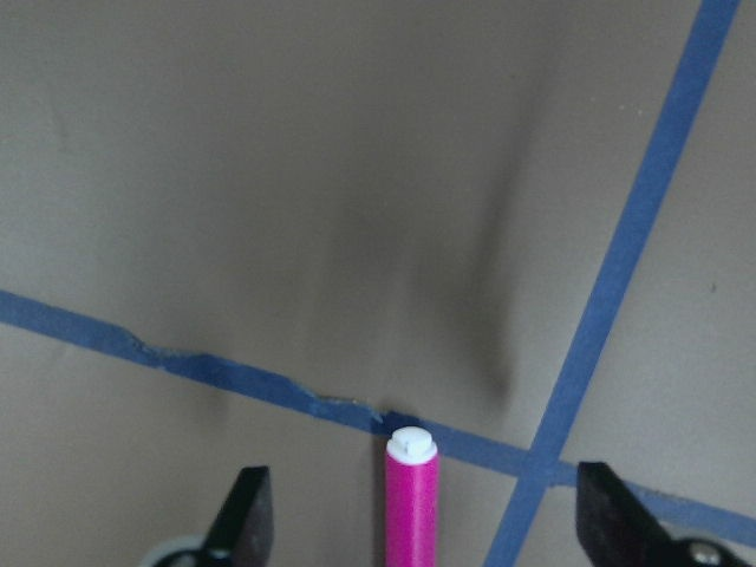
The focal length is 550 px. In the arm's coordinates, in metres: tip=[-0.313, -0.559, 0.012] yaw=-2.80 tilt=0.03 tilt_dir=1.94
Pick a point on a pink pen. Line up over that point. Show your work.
Pink pen: pixel (411, 502)
Going straight down, the gripper lands at: (420, 475)
Offset right in the picture ≈ -0.002 m
Offset up in the picture ≈ -0.009 m
Picture right, in the arm's axes = (cos(yaw), sin(yaw)) = (cos(-2.80), sin(-2.80)) = (-0.942, -0.335)
Picture up, in the arm's axes = (-sin(yaw), cos(yaw)) = (0.335, -0.942)
Move = offset right × picture right + offset up × picture up = -0.002 × (-0.942, -0.335) + (-0.009) × (0.335, -0.942) = (-0.001, 0.009) m
New position = tip + move = (-0.313, -0.559) + (-0.001, 0.009) = (-0.314, -0.550) m
Length of the move = √((-0.001)² + 0.009²) = 0.009 m
Lined up before moving (within 0.02 m)? 0.009 < 0.02, so yes
